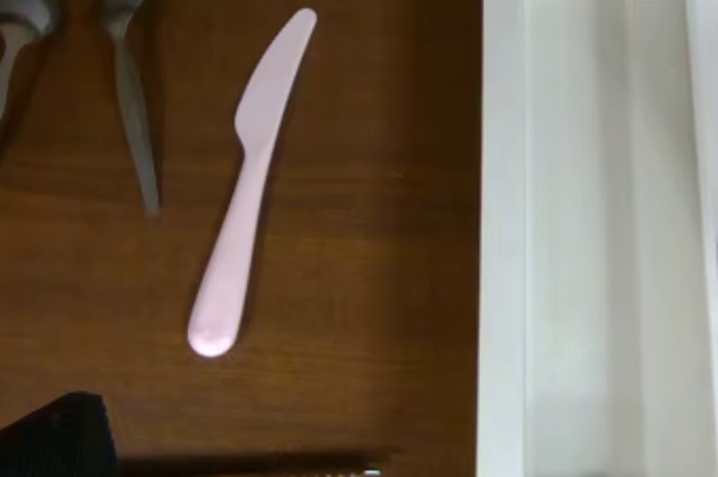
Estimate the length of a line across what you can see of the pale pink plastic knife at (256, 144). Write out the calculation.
Actual span ≈ 16.3 cm
Opposite edges: (203, 355), (286, 26)
Apparent span = √((286 − 203)² + (355 − 26)²) = 339 px
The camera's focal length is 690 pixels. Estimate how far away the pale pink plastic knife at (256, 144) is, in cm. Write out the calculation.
Distance = focal length × actual span ÷ apparent span = 690 × 16.3 ÷ 339 = 33.2 cm
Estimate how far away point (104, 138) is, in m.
0.327
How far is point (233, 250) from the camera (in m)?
0.311
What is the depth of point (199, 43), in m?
0.342
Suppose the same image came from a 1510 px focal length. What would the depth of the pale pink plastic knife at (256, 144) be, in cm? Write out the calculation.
Distance = focal length × actual span ÷ apparent span = 1510 × 16.3 ÷ 339 = 72.6 cm
